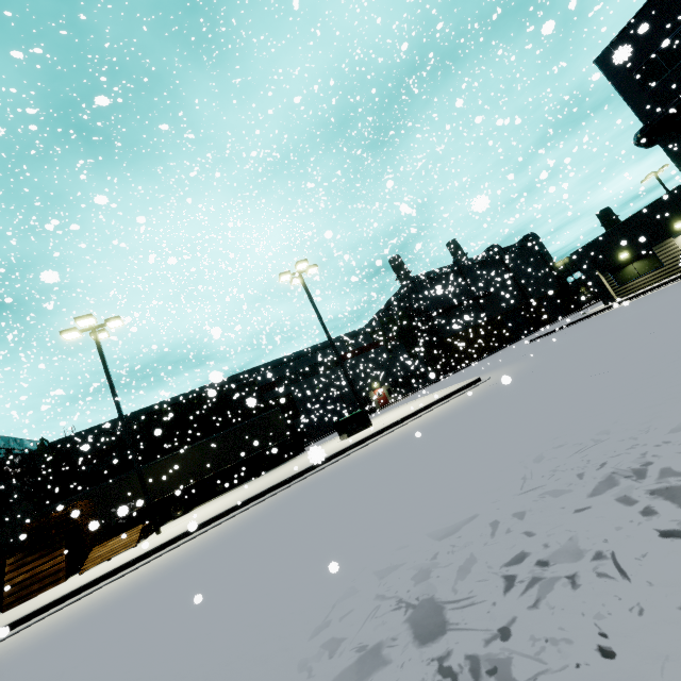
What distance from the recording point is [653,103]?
20953 millimetres

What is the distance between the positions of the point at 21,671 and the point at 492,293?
60.7m

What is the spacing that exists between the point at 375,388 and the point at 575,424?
135 ft

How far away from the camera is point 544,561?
2158 mm

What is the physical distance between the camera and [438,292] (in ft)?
30.8

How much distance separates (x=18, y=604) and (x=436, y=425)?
1645 cm

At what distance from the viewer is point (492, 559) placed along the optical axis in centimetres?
243

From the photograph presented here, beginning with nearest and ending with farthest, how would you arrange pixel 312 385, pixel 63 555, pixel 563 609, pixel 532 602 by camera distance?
1. pixel 563 609
2. pixel 532 602
3. pixel 63 555
4. pixel 312 385

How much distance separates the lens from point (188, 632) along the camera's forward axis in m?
3.64

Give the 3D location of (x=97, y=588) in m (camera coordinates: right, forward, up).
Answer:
(-6.66, 9.32, -6.80)

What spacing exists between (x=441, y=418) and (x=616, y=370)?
204 inches

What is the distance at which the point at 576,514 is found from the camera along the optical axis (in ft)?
8.11

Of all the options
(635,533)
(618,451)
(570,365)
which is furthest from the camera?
(570,365)

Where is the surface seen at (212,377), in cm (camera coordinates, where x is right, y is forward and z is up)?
(-157, 418, -45)

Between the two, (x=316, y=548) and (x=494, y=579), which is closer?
(x=494, y=579)

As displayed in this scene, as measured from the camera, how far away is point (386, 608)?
2439 mm

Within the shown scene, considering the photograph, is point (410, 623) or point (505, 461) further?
point (505, 461)

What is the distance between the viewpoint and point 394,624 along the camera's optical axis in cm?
224

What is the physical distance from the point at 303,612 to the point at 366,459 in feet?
22.5

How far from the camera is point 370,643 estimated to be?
7.08 feet

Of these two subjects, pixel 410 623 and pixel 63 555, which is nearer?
pixel 410 623

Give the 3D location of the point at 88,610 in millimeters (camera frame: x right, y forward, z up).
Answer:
(-5370, 7266, -5756)

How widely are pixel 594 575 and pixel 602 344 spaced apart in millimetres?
10366
